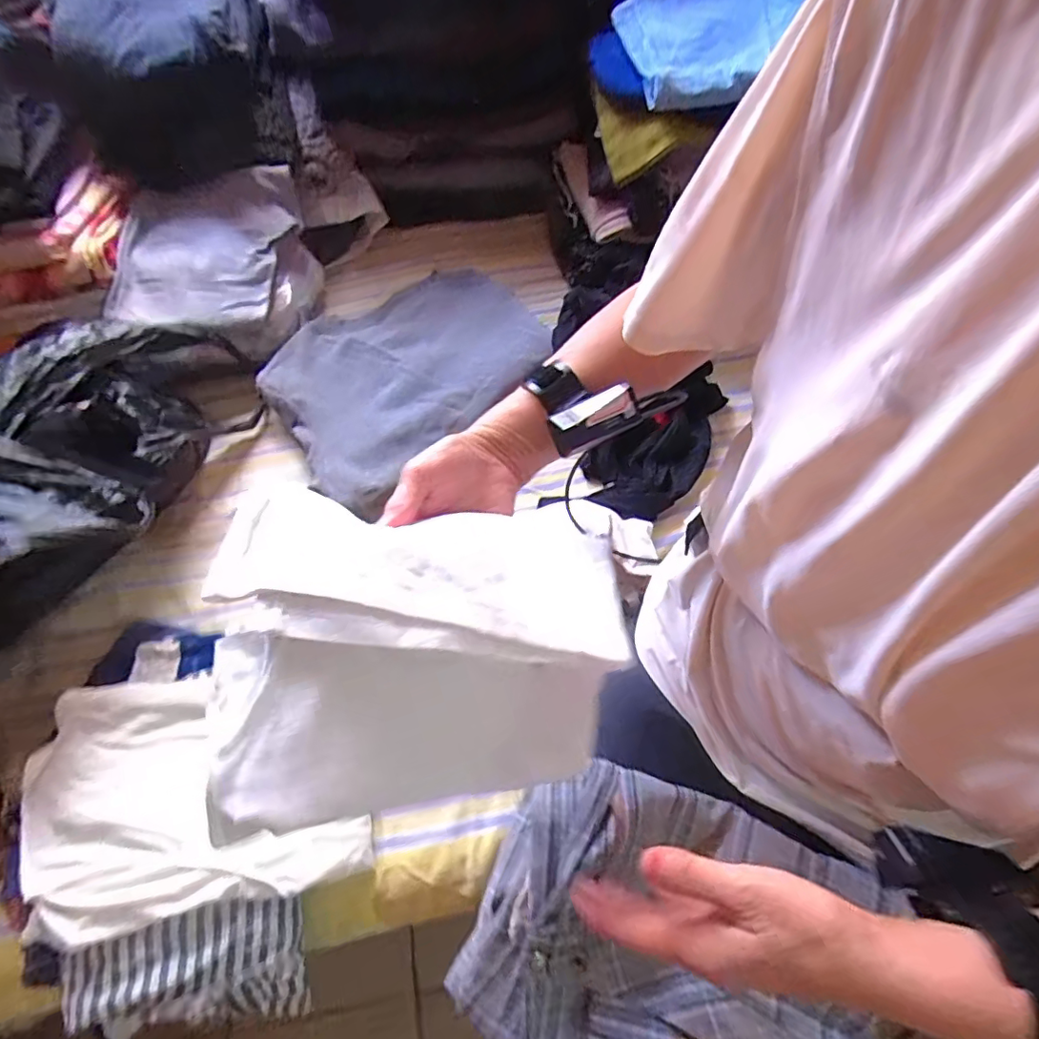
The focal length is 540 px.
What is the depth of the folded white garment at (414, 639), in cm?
32.3
